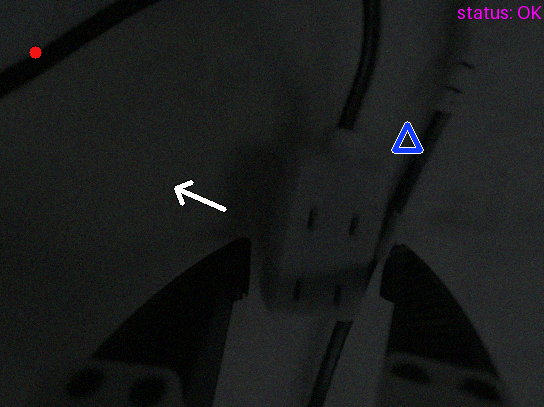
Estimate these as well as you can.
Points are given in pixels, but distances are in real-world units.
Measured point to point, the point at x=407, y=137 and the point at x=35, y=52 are 12.3 cm apart.
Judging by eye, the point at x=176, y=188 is 12.9 cm from the camera.
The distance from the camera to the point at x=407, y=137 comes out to 12.9 cm.
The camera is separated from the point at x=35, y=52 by 12.3 cm.
